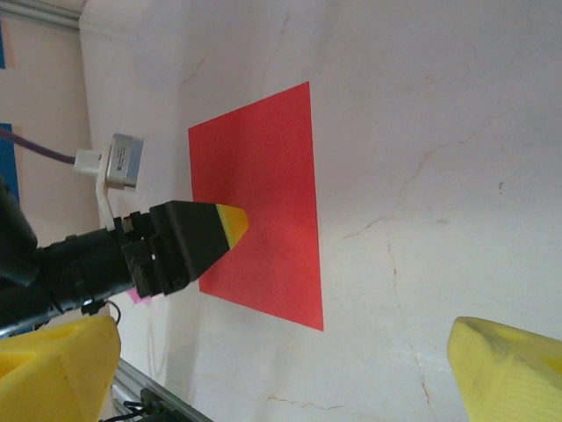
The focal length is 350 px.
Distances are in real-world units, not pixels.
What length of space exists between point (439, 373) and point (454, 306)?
1.75 inches

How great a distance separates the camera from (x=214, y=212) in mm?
257

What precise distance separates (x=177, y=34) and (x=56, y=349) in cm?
42.7

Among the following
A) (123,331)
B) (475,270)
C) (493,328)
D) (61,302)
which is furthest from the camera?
(123,331)

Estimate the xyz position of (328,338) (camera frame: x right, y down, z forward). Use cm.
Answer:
(3.9, 10.0, 27.1)

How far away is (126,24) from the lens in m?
0.534

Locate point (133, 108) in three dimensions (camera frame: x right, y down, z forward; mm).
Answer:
(-229, -161, 538)

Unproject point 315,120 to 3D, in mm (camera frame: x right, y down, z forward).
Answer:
(28, -70, 264)

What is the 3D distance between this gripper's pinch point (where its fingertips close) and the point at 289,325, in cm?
22.1

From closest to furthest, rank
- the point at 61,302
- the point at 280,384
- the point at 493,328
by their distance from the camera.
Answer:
the point at 493,328 → the point at 61,302 → the point at 280,384

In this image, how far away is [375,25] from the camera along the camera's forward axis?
0.220 meters

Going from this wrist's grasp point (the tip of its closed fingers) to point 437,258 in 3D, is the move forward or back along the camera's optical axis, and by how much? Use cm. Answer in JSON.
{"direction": "forward", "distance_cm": 10.9}

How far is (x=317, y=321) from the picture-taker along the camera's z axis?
278mm

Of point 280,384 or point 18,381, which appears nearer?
point 18,381

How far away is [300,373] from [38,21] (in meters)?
0.855

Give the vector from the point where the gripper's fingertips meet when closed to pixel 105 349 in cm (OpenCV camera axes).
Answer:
(-4.6, 0.2, -0.5)

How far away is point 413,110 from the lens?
0.678 ft

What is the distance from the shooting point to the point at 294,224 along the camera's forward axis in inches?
11.38

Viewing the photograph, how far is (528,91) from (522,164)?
0.114ft

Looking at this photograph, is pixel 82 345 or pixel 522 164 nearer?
pixel 82 345

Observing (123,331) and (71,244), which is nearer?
(71,244)

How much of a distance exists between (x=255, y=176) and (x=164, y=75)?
23.1cm

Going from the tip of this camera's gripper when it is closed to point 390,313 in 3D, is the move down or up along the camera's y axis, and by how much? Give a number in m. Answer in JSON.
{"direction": "down", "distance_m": 0.034}

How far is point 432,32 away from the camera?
0.639 ft

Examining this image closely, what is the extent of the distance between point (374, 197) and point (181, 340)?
1.189 feet

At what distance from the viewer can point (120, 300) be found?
65.8 cm

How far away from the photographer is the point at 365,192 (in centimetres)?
23.6
